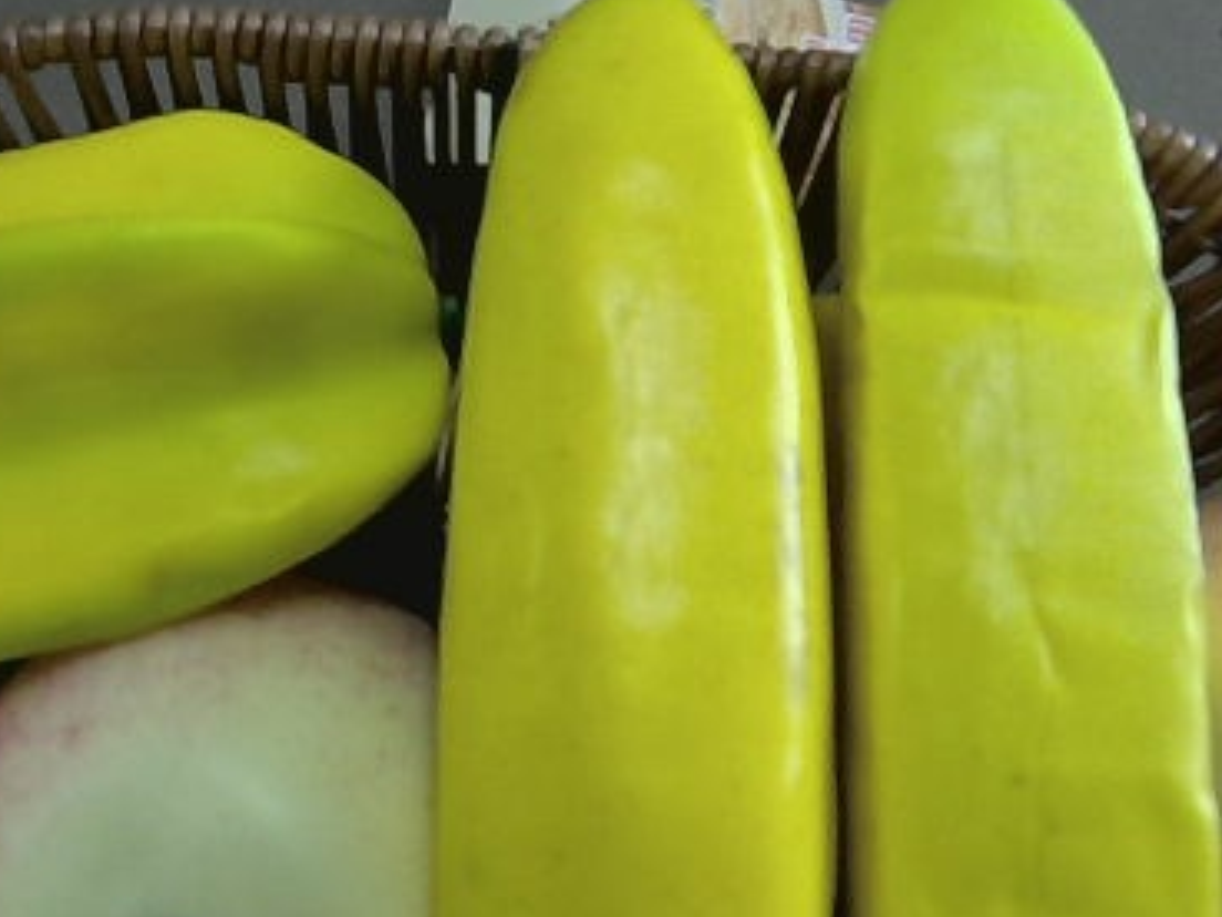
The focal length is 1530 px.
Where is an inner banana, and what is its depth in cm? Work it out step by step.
Location: (645, 569)
Edges: (446, 576), (828, 576)
Apparent span = 828 - 446 = 382 px
Actual span ~ 3.6 cm
Distance from the camera = focal length * actual span / apparent span = 1530 * 3.6 / 382 = 14.4 cm
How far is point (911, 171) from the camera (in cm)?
15.8
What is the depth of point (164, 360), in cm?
17.5
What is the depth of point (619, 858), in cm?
13.6
